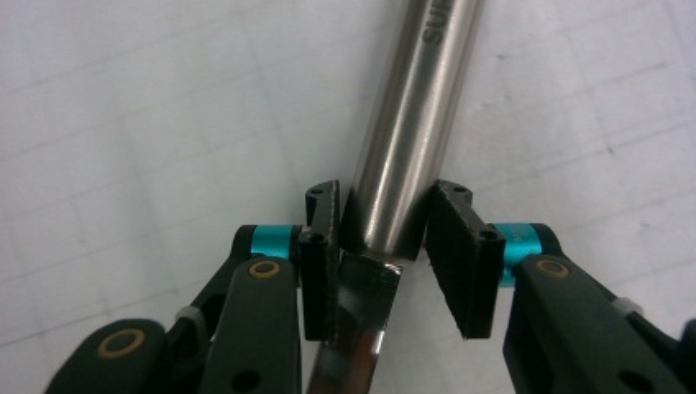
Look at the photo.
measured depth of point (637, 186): 106 mm
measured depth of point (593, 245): 107 mm
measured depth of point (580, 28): 108 mm
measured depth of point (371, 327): 85 mm
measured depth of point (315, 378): 86 mm
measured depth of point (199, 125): 115 mm
